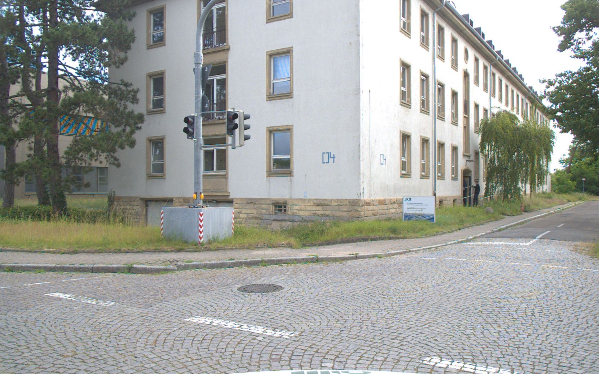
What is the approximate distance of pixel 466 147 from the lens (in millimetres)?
36459

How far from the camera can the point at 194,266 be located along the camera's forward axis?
36.4 feet

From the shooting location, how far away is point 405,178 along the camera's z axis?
25785mm

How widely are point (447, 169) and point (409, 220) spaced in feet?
43.1

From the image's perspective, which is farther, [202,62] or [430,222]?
[430,222]

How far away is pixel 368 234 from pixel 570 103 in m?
13.6

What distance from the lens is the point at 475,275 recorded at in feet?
29.4

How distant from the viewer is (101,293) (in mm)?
7701

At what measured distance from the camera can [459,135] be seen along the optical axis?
34.4 meters

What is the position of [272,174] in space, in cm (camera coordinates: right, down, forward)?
(-150, -44, 2379)

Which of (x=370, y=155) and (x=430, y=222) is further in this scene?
(x=370, y=155)

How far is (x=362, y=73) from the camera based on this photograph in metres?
21.5

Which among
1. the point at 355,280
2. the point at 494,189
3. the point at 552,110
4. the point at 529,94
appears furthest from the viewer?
the point at 529,94

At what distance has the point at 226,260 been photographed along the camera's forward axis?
11.5 metres

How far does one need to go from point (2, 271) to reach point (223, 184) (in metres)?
14.9

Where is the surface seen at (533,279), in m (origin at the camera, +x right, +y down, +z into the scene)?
(3.98, 1.58, 8.77)

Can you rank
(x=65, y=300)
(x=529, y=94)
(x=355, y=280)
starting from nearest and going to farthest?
(x=65, y=300) → (x=355, y=280) → (x=529, y=94)

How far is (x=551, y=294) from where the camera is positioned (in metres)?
7.44

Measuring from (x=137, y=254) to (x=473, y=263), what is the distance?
25.6 ft

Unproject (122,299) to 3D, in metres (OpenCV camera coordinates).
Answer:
(-2.57, 1.57, 7.12)

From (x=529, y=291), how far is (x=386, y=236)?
9386 mm

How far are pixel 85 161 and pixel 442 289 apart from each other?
1926 centimetres

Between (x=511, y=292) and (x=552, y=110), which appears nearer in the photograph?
(x=511, y=292)
